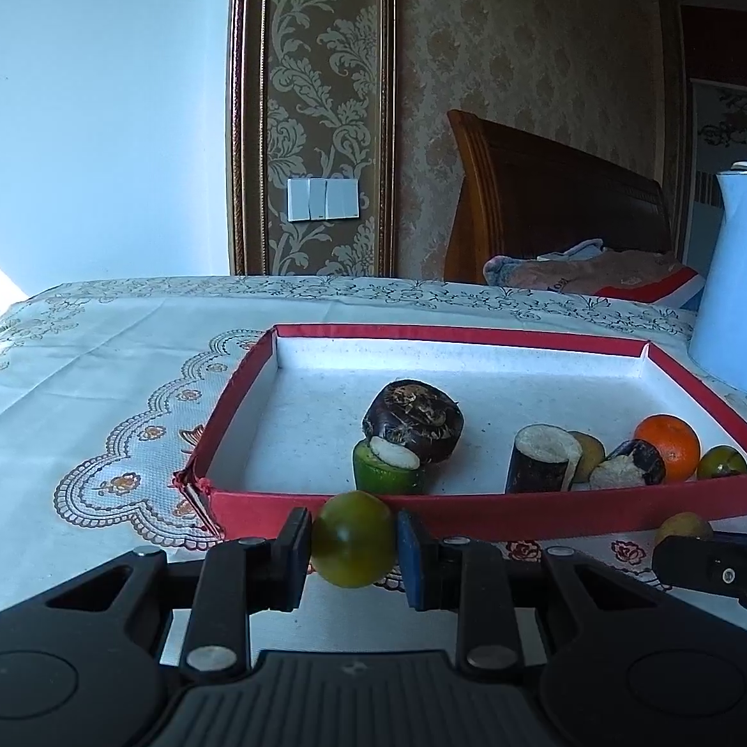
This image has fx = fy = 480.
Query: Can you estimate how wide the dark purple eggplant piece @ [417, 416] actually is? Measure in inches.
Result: 1.6 inches
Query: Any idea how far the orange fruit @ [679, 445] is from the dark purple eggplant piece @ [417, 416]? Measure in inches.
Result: 6.2 inches
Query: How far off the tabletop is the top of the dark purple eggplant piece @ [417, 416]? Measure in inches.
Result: 2.2 inches
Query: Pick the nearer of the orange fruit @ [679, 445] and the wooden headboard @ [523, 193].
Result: the orange fruit
